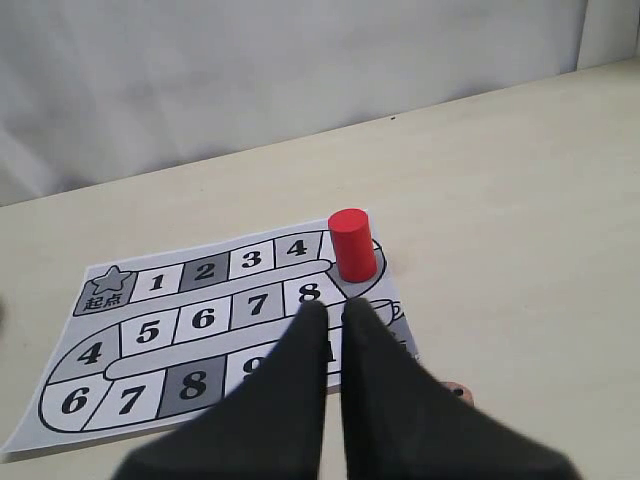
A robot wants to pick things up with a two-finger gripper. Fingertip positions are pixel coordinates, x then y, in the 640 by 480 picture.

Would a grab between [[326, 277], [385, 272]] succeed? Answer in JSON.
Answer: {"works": false, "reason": "slips"}

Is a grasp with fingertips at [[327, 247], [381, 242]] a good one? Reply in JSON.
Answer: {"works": true}

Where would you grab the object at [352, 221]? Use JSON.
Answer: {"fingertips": [[322, 253], [385, 241]]}

